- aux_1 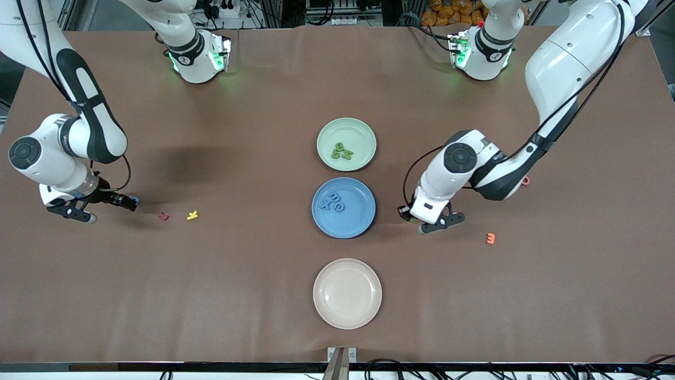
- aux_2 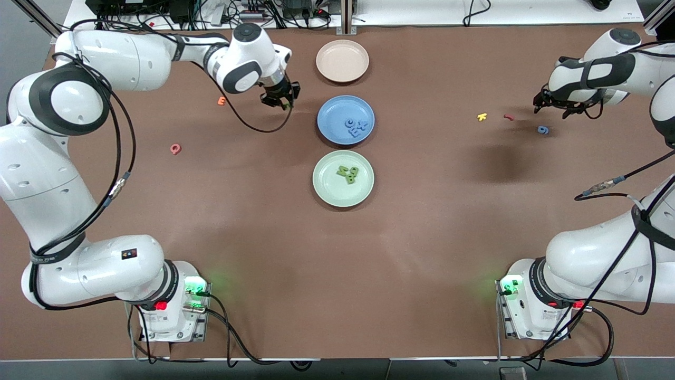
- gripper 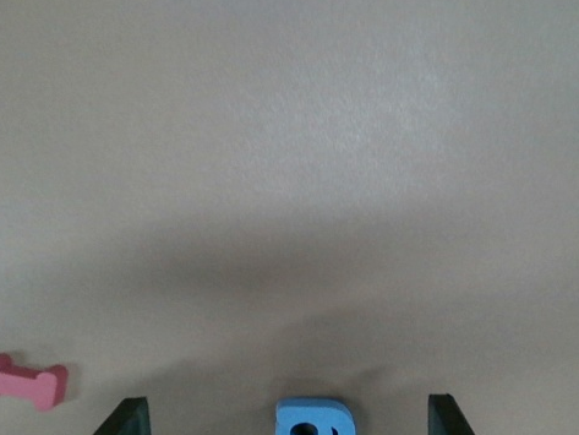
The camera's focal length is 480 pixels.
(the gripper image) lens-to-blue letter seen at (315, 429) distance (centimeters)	19.6
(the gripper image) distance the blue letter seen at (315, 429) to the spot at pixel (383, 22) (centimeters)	16.9
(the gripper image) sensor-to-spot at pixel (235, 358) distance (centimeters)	19.8
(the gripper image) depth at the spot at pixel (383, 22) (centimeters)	18.7
